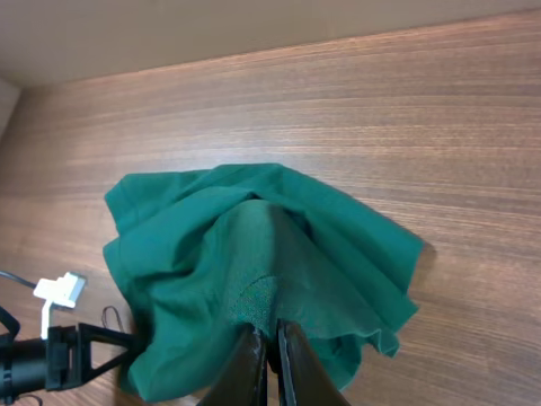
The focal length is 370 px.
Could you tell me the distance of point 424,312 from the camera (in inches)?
13.74

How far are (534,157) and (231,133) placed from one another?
37.4 cm

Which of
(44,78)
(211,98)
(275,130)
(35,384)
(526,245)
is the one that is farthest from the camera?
(44,78)

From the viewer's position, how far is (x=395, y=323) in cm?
34.5

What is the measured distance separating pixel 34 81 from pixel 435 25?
0.859 m

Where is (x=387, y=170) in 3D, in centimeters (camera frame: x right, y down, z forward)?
(13.3, -3.6, 41.3)

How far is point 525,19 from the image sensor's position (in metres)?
0.394

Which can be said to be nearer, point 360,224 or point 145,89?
point 360,224

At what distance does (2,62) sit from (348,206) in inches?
32.71

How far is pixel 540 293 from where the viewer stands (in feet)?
1.024

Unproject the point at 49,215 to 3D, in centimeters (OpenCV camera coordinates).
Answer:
(-41.2, 2.4, 68.5)

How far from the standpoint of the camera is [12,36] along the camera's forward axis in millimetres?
684

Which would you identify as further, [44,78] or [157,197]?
[44,78]

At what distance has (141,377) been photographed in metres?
0.407

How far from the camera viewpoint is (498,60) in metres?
0.394

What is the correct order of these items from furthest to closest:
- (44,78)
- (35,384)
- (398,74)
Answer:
(44,78), (398,74), (35,384)

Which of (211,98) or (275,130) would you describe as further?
(211,98)

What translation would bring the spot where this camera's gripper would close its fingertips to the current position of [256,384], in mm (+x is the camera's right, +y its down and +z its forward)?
(-4, -4, -33)

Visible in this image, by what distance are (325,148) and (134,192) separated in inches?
10.87

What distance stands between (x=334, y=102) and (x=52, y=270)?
1.770ft

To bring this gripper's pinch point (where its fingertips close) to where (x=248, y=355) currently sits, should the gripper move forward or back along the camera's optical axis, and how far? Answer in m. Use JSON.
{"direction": "back", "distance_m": 0.024}

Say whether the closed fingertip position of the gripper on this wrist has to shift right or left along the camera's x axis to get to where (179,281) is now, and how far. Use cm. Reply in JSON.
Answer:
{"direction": "left", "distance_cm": 11.3}

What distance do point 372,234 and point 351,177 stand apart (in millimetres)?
82

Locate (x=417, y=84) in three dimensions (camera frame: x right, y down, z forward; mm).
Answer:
(175, -142, 429)

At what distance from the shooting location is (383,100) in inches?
17.43

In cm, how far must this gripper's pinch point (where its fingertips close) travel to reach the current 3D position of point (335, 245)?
29.2

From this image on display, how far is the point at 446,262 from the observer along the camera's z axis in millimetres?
354
